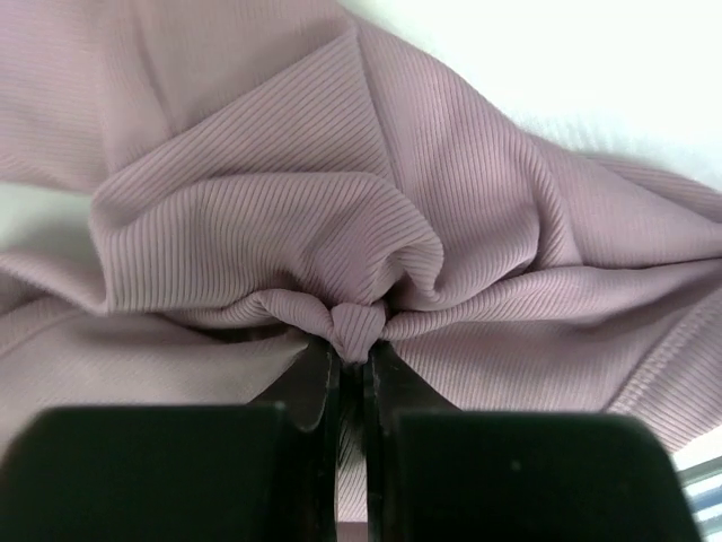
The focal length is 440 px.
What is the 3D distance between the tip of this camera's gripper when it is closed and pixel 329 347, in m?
0.036

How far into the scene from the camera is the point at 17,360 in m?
0.125

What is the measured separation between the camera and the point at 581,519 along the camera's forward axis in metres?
0.030

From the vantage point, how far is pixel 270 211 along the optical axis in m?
0.107

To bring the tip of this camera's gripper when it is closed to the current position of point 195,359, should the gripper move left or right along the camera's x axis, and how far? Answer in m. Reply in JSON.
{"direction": "left", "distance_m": 0.044}

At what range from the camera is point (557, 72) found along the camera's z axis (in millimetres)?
133

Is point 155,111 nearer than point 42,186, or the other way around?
point 155,111

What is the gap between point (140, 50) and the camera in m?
0.103

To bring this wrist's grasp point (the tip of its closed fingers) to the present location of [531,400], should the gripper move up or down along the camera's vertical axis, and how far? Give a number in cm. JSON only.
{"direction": "down", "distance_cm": 1.8}

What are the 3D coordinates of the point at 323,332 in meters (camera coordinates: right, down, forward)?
(-0.010, 0.015, 0.112)

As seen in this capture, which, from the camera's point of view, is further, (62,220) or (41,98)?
(62,220)

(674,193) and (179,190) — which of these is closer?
(179,190)

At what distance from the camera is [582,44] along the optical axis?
0.130m

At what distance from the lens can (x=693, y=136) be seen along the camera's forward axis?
14.0 cm

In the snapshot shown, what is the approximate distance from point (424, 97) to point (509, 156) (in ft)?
0.092

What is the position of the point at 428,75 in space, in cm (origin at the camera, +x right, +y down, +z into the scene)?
(1.7, -5.3, 11.5)

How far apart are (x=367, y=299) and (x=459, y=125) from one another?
0.175 feet

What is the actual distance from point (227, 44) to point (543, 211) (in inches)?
3.59

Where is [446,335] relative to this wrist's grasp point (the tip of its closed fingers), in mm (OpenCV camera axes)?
(25, -2, -25)

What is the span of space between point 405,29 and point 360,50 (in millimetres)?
28

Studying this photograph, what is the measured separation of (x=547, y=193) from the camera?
120mm

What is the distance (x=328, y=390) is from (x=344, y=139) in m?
0.061

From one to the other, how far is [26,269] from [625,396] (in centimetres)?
17.9

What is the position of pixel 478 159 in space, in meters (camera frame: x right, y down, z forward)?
(0.032, -0.031, 0.119)

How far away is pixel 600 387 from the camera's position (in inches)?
5.20
